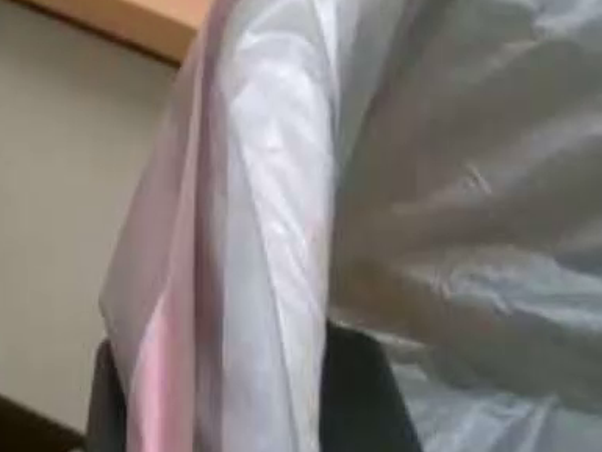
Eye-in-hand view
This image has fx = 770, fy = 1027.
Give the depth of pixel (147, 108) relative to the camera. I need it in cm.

Close to 33.4 centimeters.

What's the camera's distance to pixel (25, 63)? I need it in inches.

Pixel (25, 63) sits about 13.0 inches away.

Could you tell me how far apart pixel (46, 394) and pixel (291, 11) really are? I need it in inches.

Roughly 12.2 inches.

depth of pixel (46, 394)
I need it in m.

I'd estimate 0.365 meters.

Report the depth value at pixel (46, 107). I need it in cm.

33.4 centimeters from the camera.

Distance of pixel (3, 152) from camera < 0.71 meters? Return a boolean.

True

